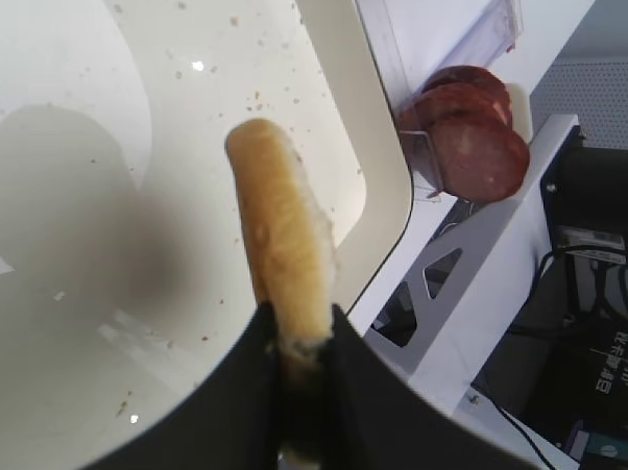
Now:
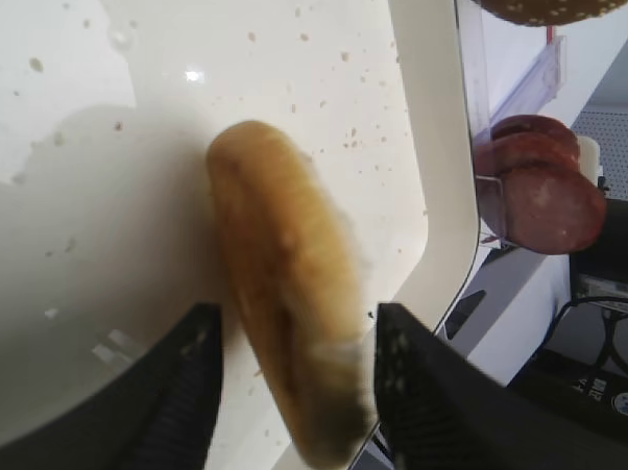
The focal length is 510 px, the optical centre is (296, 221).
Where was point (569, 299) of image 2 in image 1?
[548, 251]
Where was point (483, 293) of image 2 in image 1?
[460, 250]
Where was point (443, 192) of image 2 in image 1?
[372, 149]
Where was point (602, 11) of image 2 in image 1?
out of view
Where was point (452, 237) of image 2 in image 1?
[388, 193]
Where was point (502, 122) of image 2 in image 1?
[433, 75]
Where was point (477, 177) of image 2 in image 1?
[402, 132]
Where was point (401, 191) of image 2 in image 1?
[325, 151]
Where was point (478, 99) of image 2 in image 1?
[386, 54]
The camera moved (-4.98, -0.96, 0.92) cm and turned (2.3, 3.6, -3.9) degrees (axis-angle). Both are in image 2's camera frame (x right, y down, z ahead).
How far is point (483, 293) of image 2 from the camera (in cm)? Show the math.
In image 1: (460, 250)
Lens distortion: small
Without the rotation = (460, 250) rotated by (-2.3, -3.6, 3.9) degrees = (423, 280)
Shift in x = 423 - 483 = -60 px
Pixels from centre = 423 - 296 = 127 px
Depth = (focal length × move right - pixels from centre × move ahead) / shift = (510 × (-4.98) - 127 × 0.92) / (-60) = (-2539.8 - 116.84) / (-60) = -2656.64 / (-60) = 44.3 cm
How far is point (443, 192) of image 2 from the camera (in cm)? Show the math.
In image 1: (372, 149)
Lens distortion: small
Without the rotation = (372, 149) rotated by (-2.3, -3.6, 3.9) degrees = (343, 174)
Shift in x = 343 - 443 = -100 px
Pixels from centre = 343 - 296 = 47 px
Depth = (focal length × move right - pixels from centre × move ahead) / shift = (510 × (-4.98) - 47 × 0.92) / (-100) = (-2539.8 - 43.24) / (-100) = -2583.04 / (-100) = 25.8 cm
